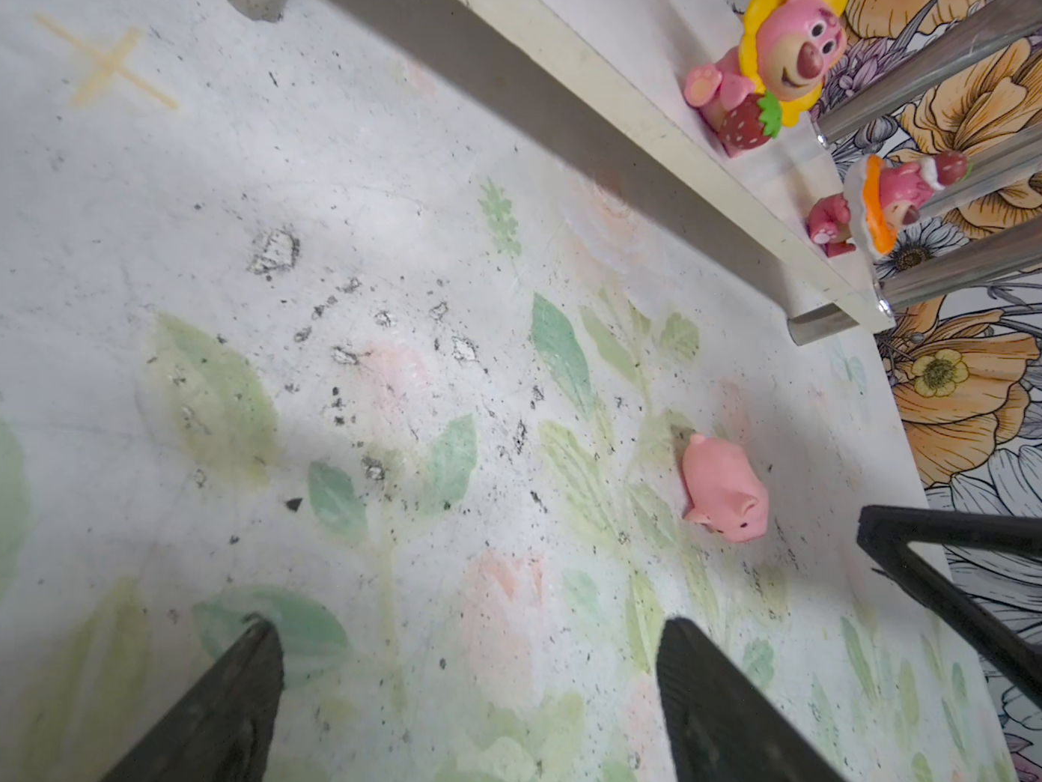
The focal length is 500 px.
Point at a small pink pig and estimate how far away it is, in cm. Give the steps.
Pixel: (724, 486)
Endpoints: (687, 489), (764, 485)
Size in the image = sqrt((764 - 687)^2 + (489 - 485)^2) = 77 px
Actual size: about 3.8 cm
Distance from the camera = focal length * actual size / size in the image = 500 * 3.8 / 77 = 24.7 cm
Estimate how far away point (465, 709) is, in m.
0.141
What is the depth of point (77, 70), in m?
0.128
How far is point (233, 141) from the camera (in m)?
0.149
